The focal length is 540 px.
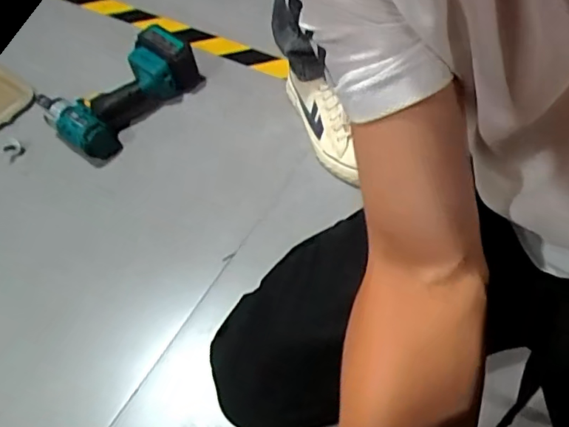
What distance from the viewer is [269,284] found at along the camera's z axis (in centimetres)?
54.5

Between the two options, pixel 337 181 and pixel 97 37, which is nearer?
pixel 337 181

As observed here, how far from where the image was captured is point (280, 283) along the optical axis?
0.535 metres

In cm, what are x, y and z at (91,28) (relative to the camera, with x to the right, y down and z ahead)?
(-38.9, -37.2, 108.0)

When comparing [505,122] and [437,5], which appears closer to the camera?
[437,5]

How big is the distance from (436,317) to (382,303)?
31mm

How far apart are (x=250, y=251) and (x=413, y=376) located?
19.79 inches

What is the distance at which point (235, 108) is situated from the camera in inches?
35.93

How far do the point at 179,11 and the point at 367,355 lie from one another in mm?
909

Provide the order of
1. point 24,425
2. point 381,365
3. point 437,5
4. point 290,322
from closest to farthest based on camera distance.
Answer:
point 437,5
point 381,365
point 290,322
point 24,425

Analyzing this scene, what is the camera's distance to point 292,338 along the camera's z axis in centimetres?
52.0

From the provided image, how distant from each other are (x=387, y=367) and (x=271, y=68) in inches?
28.87

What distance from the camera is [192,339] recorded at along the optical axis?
2.280ft

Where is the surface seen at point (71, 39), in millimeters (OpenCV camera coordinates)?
(-403, -329, 1014)

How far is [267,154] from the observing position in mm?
858

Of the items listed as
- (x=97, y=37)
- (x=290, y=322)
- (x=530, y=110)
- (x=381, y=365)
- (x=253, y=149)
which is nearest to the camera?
(x=530, y=110)

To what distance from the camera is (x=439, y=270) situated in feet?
0.980

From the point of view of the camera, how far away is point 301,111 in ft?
2.833

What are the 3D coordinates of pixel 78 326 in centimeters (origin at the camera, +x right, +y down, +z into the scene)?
(-34.5, 19.0, 90.0)

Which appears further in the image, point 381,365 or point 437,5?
point 381,365

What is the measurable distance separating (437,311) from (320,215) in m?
0.505

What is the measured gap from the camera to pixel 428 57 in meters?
0.259

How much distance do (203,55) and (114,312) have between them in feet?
1.566
